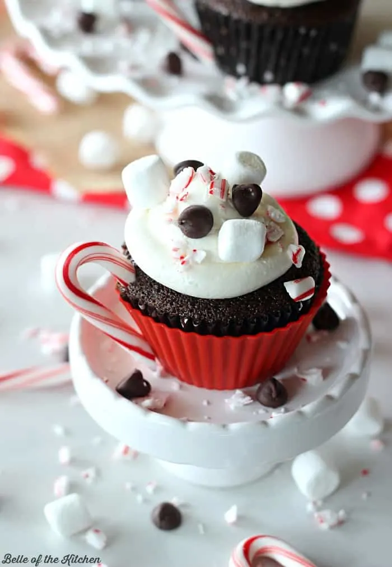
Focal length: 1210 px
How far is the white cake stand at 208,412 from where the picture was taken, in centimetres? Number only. 43.7
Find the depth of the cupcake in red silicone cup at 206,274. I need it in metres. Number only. 0.412
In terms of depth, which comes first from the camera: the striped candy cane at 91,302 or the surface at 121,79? striped candy cane at 91,302
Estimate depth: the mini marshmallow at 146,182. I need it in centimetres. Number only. 42.3
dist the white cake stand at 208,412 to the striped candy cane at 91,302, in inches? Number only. 2.3
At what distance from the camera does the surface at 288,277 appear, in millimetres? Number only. 424
